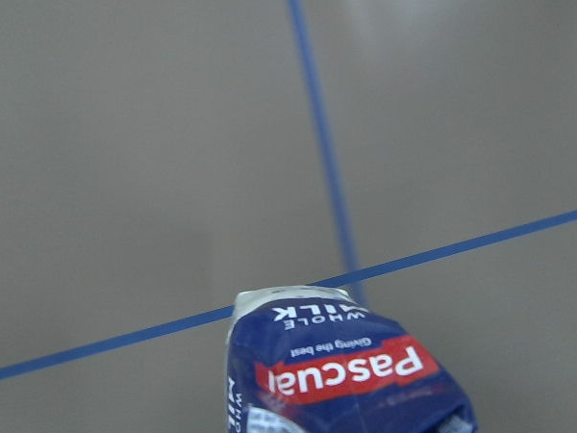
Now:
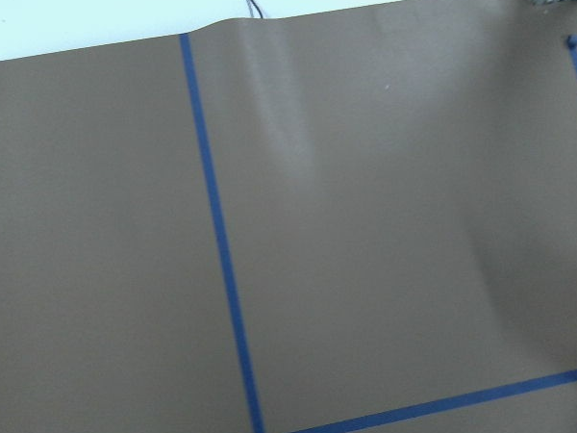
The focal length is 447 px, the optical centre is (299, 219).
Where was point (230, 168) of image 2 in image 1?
[314, 26]
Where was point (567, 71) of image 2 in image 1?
out of view
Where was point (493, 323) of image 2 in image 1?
[554, 161]
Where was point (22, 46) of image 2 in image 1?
out of view
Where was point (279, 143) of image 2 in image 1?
[358, 0]
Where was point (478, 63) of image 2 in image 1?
out of view
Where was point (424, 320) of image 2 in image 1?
[497, 161]
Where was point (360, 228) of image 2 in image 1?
[438, 80]
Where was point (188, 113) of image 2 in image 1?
out of view
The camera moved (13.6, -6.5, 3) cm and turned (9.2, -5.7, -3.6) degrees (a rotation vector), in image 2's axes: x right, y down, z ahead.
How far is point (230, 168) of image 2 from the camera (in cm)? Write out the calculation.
Same point in image 1: (314, 26)
Lens distortion: small
With the camera's turn undone = (314, 26) rotated by (-9.2, 5.7, 3.6) degrees = (366, 108)
Shift in x = 366 - 230 = 136 px
Pixels from centre = 366 - 299 = 67 px
Depth = (focal length * move right - pixels from centre * move ahead) / shift = (447 * 13.6 - 67 * 3) / 136 = (6079.2 - 201) / 136 = 5878.2 / 136 = 43.2 cm
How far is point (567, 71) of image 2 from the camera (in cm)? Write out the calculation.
Same point in image 1: out of view, so can't triangulate
Depth ~ 46.9 cm
